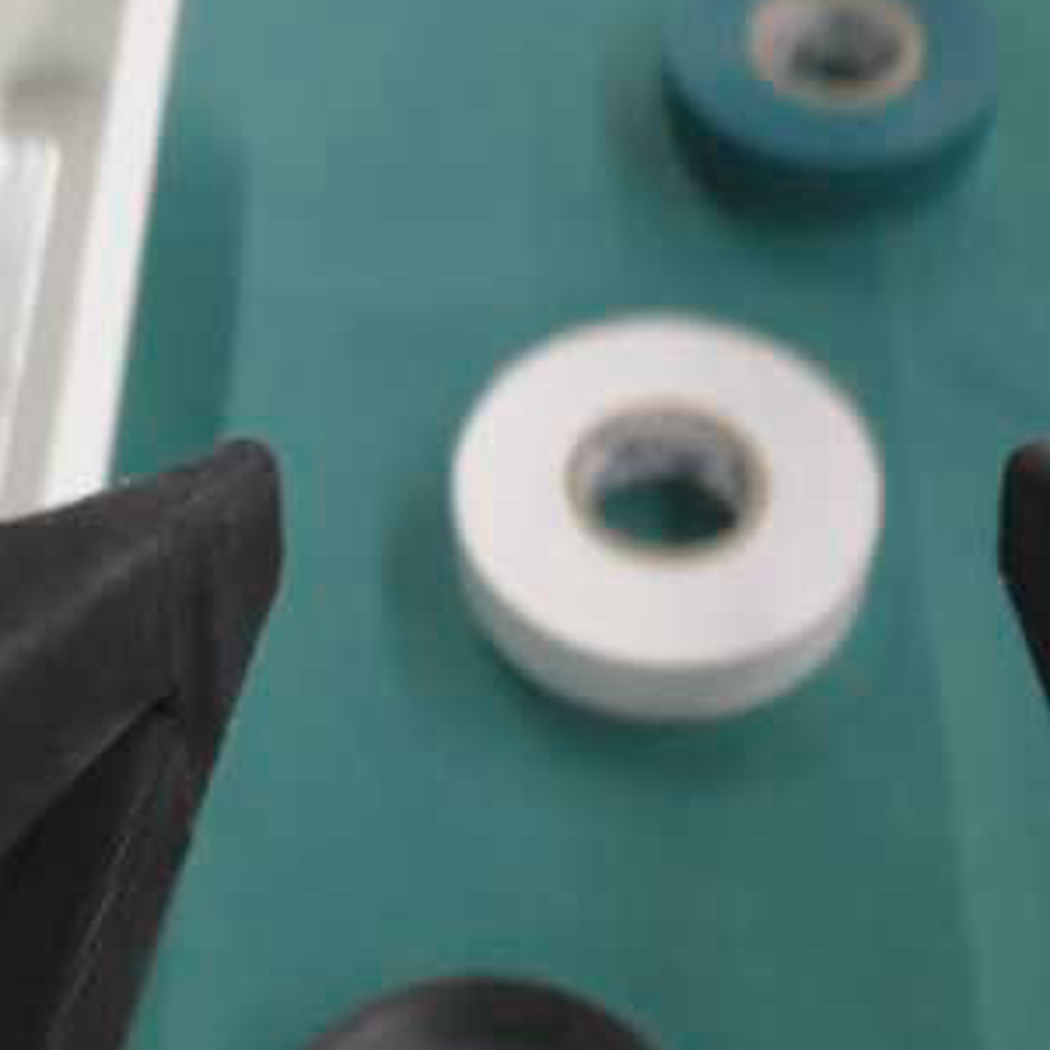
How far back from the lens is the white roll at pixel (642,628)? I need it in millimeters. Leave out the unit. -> 378
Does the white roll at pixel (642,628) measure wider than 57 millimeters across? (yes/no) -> Yes
